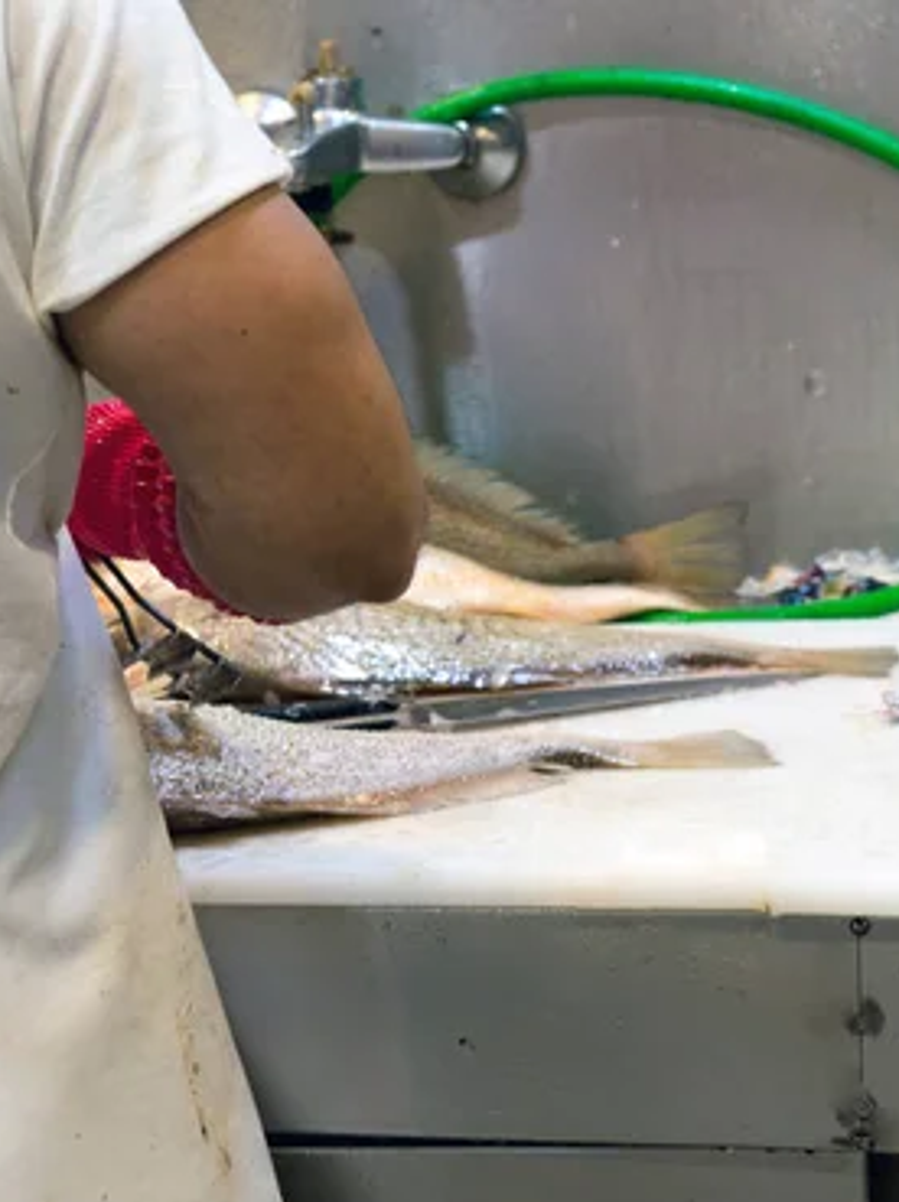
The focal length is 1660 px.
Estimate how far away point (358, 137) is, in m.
1.464
